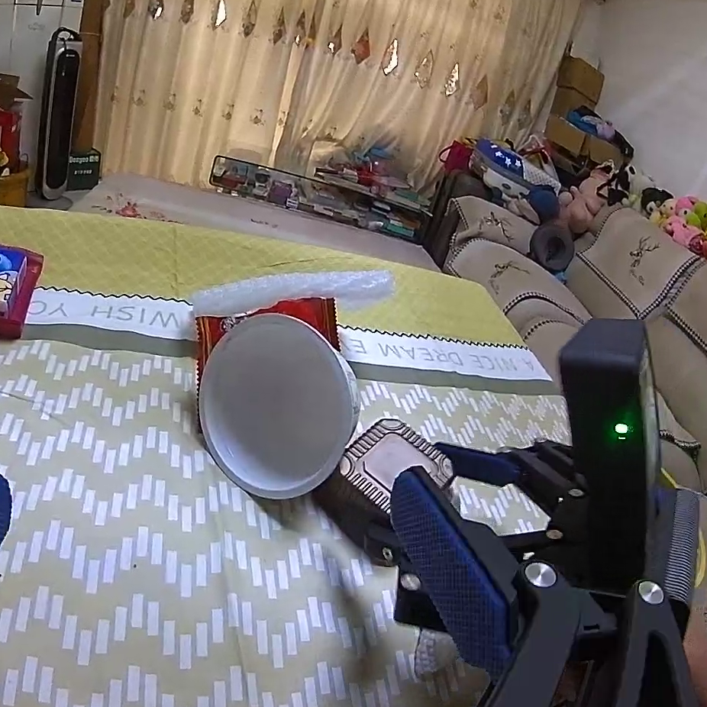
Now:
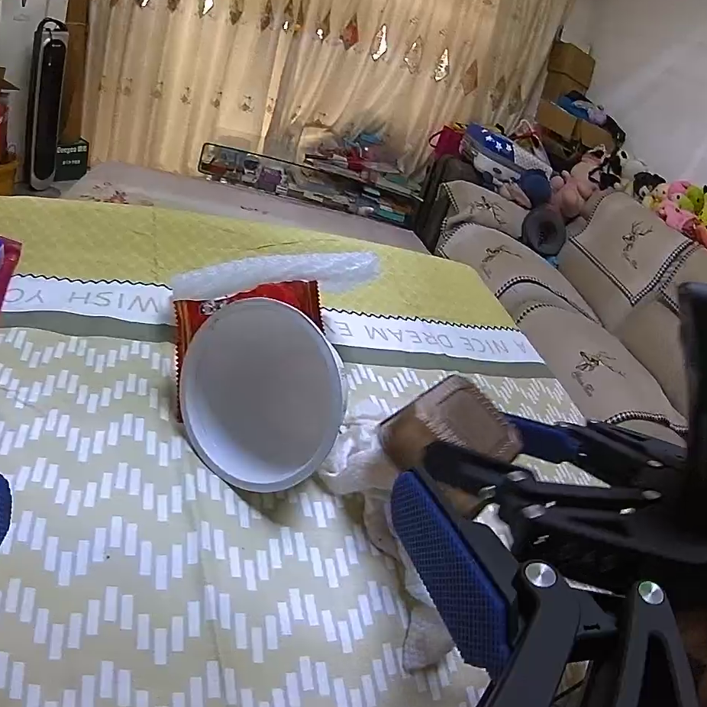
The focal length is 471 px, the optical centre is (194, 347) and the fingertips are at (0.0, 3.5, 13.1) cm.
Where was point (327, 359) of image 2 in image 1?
[339, 375]
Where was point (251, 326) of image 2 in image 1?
[268, 341]
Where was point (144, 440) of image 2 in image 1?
[168, 452]
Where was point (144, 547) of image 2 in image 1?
[169, 556]
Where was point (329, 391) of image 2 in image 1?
[343, 406]
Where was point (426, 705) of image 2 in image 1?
out of view
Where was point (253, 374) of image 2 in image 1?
[270, 388]
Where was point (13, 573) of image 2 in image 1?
[42, 580]
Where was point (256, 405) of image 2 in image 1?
[274, 419]
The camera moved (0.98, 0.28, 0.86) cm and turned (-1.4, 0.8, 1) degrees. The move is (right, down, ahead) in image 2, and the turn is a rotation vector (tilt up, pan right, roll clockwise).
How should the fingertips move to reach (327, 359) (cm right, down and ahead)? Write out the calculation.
Same point in image 1: (339, 375)
Lens distortion: too large to triangulate
Depth by eye ≈ 20.8 cm
Right of the camera = (x - centre x) × depth / focal length = (327 - 194) × 20.8 / 471 = 5.9 cm
Down from the camera = (y - centre y) × depth / focal length = (359 - 347) × 20.8 / 471 = 0.5 cm
Offset = (right, down, depth) - fingertips = (5.9, 0.5, 20.8) - (0.0, 3.5, 13.1) = (5.9, -3.0, 7.7) cm
Would closing now pinch that exact spot? no
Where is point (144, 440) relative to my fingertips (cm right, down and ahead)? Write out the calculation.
Same point in image 1: (168, 452)
Lens distortion: small
With the camera's turn undone = (168, 452) rotated by (1.4, -0.8, -1) degrees = (163, 441)
Parallax in x = 163 - 144 = 19 px
Pixels from centre = 163 - 194 = -31 px
Depth = (focal length × move right - pixels from centre × move ahead) / parallax = (471 × 0.98 - (-31) × 0.86) / 19 = (461.58 - (-26.66)) / 19 = 488.24 / 19 = 25.7 cm
Right of the camera = (x - centre x) × depth / focal length = (144 - 194) × 25.7 / 471 = -2.7 cm
Down from the camera = (y - centre y) × depth / focal length = (440 - 347) × 25.7 / 471 = 5.1 cm
Offset = (right, down, depth) - fingertips = (-2.7, 5.1, 25.7) - (0.0, 3.5, 13.1) = (-2.7, 1.6, 12.6) cm
Would closing now pinch that exact spot? no
